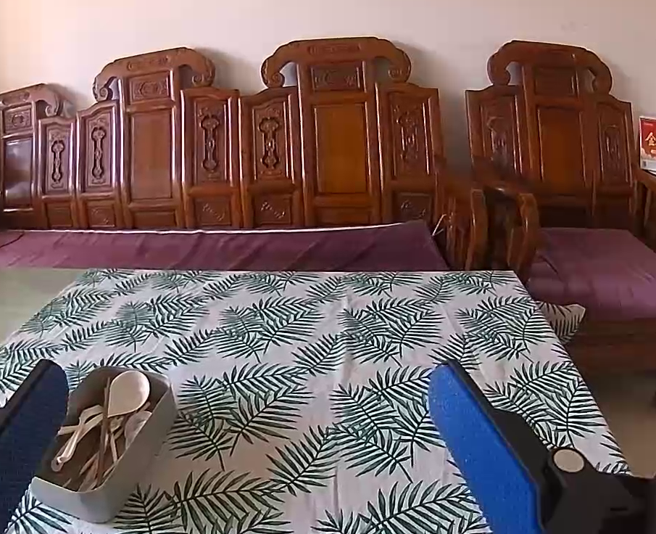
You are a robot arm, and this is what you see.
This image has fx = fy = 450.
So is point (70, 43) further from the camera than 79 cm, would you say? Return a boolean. True
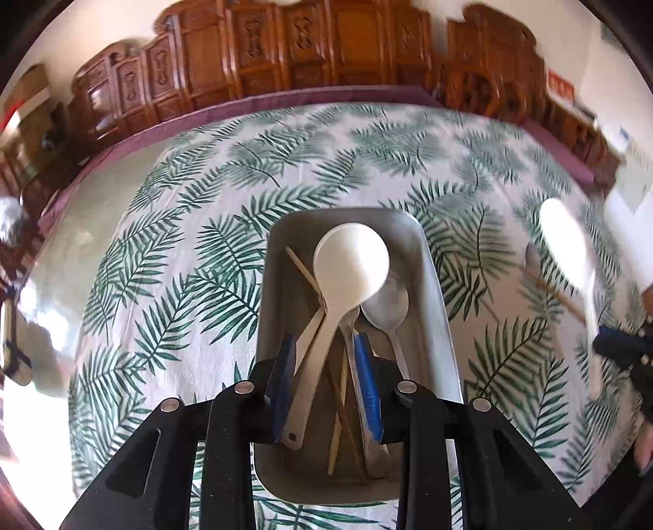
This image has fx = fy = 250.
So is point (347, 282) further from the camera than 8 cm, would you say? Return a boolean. True
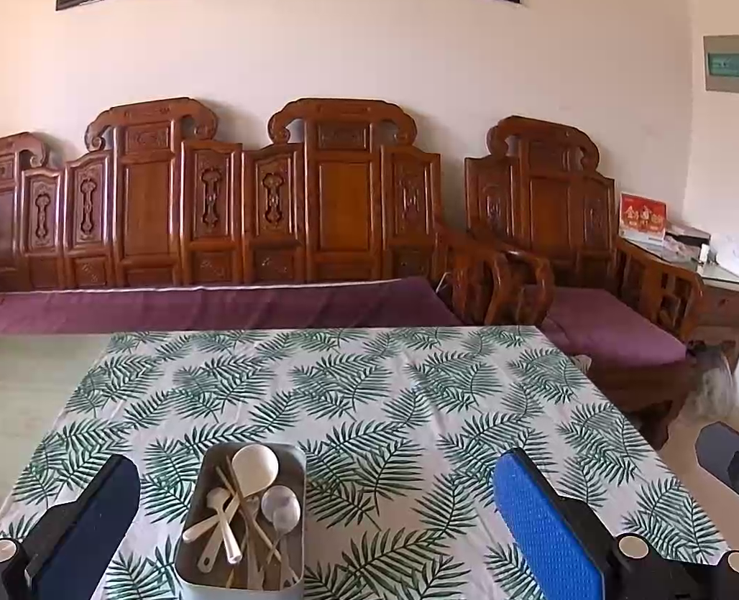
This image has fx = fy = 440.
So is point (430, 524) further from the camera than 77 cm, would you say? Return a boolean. False
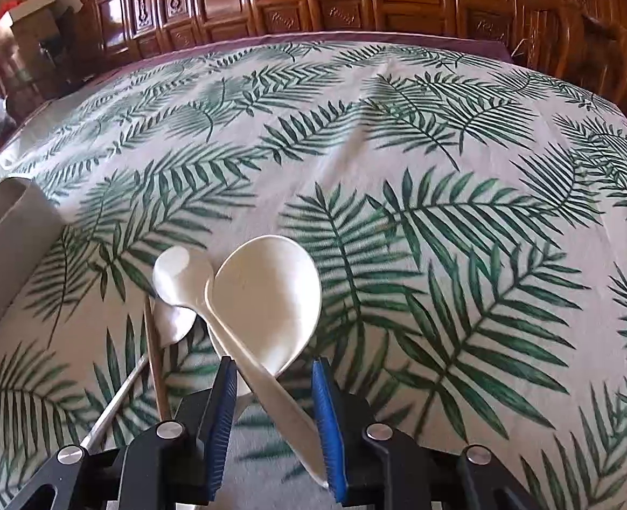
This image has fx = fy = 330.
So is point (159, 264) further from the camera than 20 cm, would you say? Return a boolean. False
